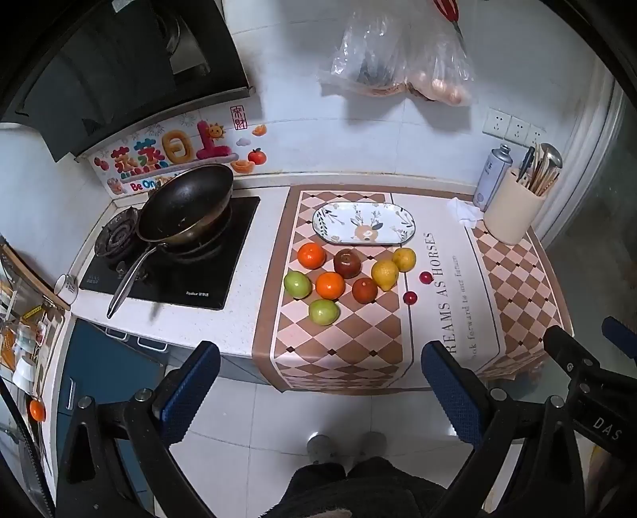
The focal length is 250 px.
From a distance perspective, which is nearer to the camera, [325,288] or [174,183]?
[325,288]

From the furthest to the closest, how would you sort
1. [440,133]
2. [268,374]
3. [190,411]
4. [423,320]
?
[440,133] > [268,374] > [423,320] > [190,411]

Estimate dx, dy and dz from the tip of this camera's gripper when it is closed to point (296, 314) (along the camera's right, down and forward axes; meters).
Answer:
(-0.052, 0.059, 0.389)

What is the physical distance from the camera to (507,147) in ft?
1.648

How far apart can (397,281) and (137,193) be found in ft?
3.506

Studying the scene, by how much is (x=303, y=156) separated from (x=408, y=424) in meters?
1.235

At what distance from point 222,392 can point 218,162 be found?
110.7cm

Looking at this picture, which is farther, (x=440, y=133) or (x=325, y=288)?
(x=440, y=133)

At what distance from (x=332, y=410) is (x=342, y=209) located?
36.27 inches

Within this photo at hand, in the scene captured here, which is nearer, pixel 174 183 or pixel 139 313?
pixel 139 313

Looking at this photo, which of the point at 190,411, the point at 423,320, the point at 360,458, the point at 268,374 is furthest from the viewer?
the point at 360,458

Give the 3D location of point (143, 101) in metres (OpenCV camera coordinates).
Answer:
(-0.490, -0.470, 0.419)

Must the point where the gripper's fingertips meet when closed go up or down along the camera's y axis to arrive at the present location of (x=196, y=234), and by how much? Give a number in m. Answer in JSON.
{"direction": "up", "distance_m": 0.120}

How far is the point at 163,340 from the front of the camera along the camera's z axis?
49.6 centimetres

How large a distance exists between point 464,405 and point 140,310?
2.387 feet

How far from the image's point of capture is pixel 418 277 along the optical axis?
0.554m

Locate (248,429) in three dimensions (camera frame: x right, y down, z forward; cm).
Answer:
(-36.2, 79.6, 100.4)

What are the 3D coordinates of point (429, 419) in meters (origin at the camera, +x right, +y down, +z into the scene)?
(0.548, 0.745, 0.969)

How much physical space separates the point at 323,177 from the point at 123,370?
1238 millimetres

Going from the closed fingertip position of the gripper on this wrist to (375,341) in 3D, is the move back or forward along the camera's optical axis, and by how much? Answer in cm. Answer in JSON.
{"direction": "forward", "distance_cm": 34.3}

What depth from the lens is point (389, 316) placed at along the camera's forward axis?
1.654 ft

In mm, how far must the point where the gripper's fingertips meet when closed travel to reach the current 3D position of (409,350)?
395

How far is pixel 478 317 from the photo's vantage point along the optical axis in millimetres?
482

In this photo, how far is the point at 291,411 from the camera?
105.1 cm

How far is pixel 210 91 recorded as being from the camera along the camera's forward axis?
439 mm

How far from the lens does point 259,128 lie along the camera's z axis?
621 millimetres

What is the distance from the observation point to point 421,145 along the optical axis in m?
0.627
